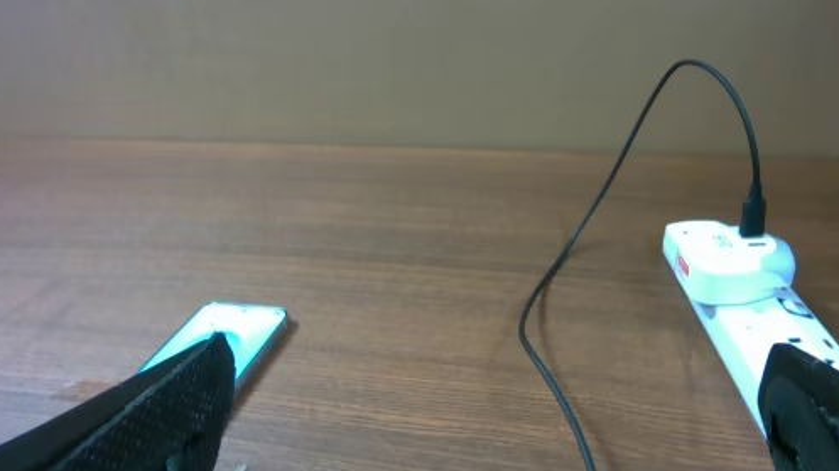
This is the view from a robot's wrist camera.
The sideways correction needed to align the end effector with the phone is 168 millimeters to the left.
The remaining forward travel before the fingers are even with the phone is 218 millimeters.
